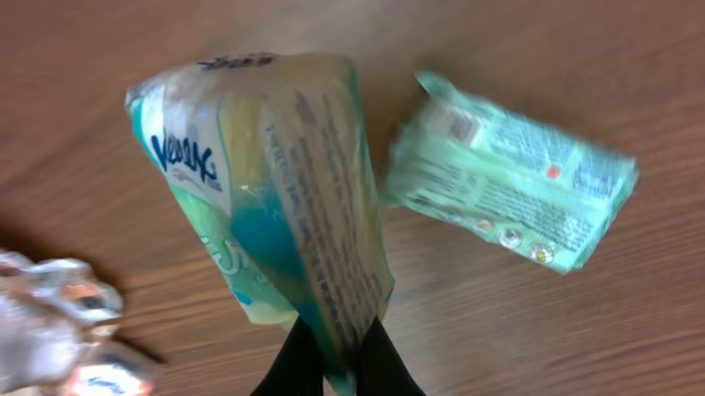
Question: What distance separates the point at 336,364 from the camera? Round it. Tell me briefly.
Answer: I'd estimate 7 centimeters.

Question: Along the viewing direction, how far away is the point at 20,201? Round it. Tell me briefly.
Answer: I'd say 24 centimeters.

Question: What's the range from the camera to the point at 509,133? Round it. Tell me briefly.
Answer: Maybe 18 centimeters.

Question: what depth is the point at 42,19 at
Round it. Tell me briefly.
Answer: Around 20 centimeters.

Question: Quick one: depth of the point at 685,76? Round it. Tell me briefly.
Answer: That's 19 centimeters.

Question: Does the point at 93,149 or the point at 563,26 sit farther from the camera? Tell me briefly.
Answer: My answer is the point at 93,149.

